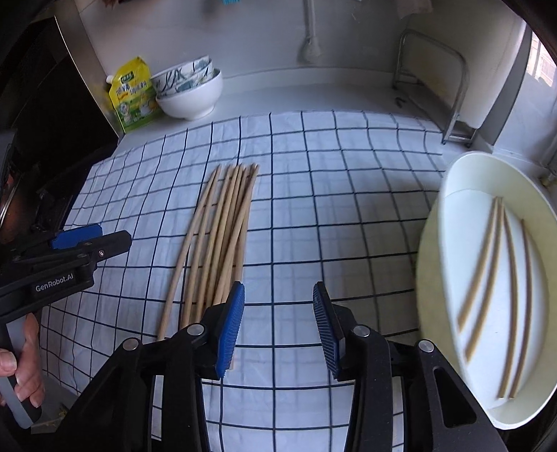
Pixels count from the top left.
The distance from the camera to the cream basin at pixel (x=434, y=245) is 5.0in.
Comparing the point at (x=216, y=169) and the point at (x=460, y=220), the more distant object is the point at (x=216, y=169).
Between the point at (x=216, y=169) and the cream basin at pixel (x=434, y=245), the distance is 10.4in.
